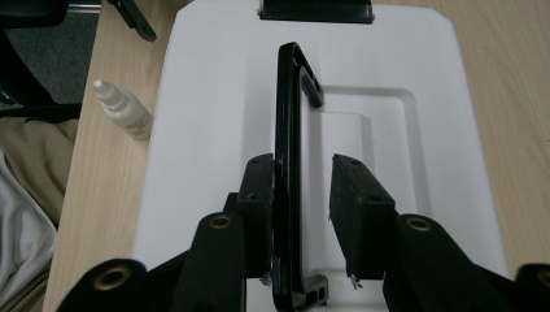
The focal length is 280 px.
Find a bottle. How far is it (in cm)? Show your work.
Position in the image: (125, 109)
Opposite edges: (112, 120), (133, 95)
Apparent span = sqrt((133 - 112)^2 + (120 - 95)^2) = 33 px
Physical span: about 2.9 cm
Depth = focal length * physical span / apparent span = 280 * 2.9 / 33 = 24.6 cm
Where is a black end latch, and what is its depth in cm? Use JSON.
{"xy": [339, 13], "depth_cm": 17.9}
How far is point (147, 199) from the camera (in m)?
0.143
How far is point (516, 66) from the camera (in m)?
0.342
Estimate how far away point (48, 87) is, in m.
1.046
